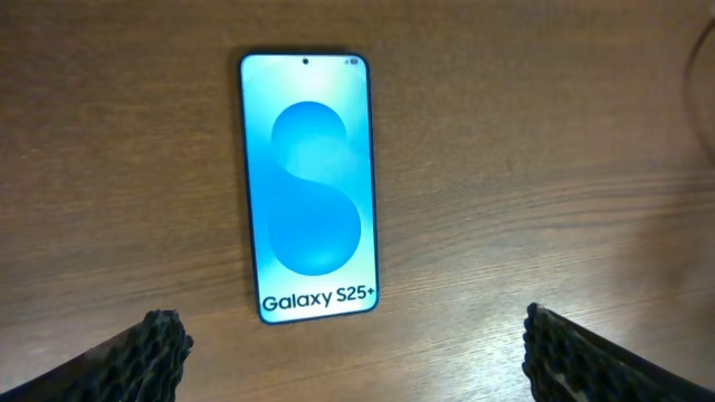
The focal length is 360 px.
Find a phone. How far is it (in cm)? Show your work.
Location: (308, 160)
Opposite edges: (303, 54), (318, 317)
Apparent size = sqrt((318 - 303)**2 + (317 - 54)**2) = 263 px
Physical size ~ 15.6 cm
Distance = focal length * physical size / apparent size = 360 * 15.6 / 263 = 21.4 cm
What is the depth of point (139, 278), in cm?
20.3
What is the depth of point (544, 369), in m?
0.09
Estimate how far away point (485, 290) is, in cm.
25.9
